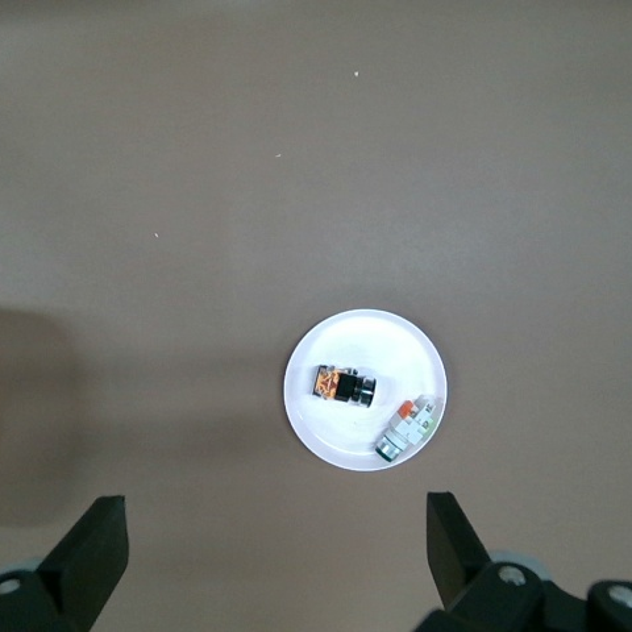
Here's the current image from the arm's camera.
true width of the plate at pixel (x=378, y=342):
0.185 m
